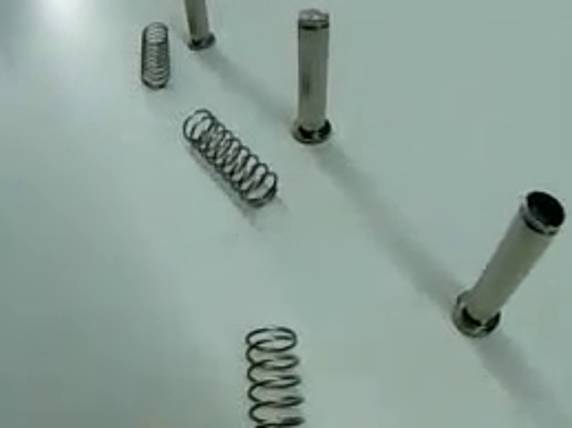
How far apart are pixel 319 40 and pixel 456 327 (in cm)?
11.1

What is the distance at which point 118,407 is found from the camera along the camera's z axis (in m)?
0.130

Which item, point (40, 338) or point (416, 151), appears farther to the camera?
point (416, 151)

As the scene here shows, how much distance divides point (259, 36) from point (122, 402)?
211mm

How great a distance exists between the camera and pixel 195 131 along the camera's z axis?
207 millimetres

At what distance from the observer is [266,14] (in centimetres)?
27.8

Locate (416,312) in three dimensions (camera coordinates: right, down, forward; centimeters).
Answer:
(4.3, 3.2, 14.9)

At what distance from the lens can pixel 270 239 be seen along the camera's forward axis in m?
0.169

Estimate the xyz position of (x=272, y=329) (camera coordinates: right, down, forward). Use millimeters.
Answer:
(-4, 37, 146)

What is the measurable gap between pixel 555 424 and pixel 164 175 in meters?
0.175

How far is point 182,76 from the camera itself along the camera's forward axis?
23.7cm

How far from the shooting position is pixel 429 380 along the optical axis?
0.437 ft

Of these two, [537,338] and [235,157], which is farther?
[235,157]

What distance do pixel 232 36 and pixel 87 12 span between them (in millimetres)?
132

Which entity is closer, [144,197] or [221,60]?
[144,197]

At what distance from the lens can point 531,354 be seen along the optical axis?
13.6 cm

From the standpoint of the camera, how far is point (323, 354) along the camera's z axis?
141 mm
